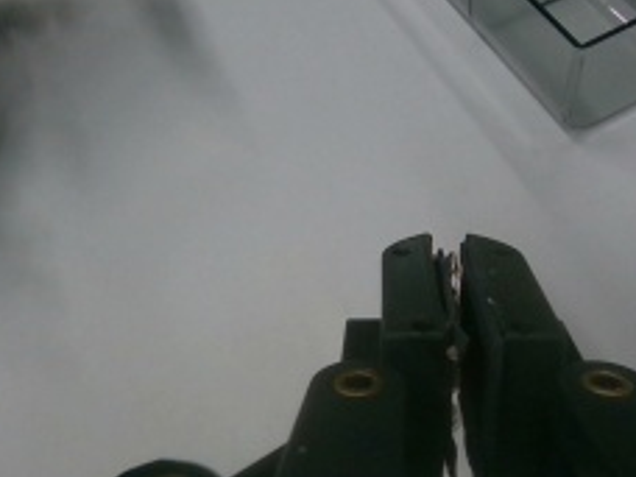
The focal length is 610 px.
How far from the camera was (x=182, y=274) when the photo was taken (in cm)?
21.1

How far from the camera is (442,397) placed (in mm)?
75

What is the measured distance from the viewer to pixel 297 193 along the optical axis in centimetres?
21.8

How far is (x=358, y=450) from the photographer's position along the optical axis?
59mm

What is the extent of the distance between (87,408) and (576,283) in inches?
6.12

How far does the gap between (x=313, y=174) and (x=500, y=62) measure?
0.278 feet

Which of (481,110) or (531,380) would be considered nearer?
(531,380)

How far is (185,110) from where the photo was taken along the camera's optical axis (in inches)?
9.76

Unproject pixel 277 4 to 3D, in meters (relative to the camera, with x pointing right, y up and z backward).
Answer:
(-0.017, 0.102, -0.269)

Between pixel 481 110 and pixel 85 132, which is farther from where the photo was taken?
pixel 85 132

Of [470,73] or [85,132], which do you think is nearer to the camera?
[470,73]

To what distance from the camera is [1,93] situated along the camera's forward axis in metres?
0.274

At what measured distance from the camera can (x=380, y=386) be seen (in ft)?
0.226

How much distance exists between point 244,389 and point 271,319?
0.92 inches

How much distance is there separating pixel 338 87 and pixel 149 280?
10.1 centimetres

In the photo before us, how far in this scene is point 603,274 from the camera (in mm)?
179

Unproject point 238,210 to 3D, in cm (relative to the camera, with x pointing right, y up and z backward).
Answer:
(-2.7, 1.0, -21.9)
